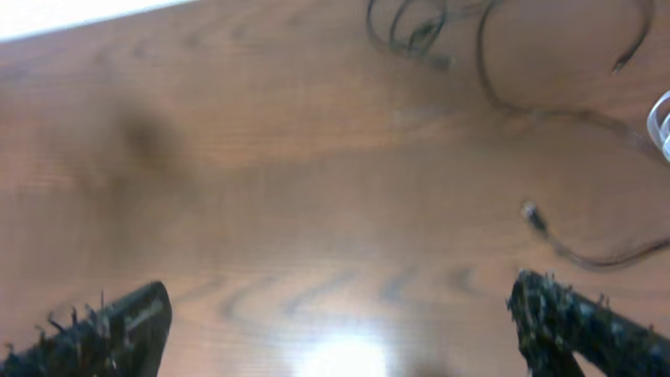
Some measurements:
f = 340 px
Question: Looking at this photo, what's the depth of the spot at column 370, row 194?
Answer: 0.495 m

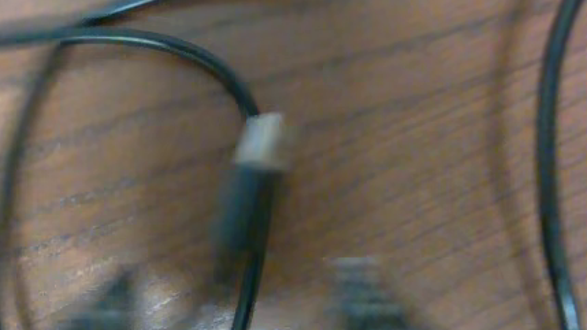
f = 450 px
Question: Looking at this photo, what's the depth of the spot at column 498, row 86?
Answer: 0.133 m

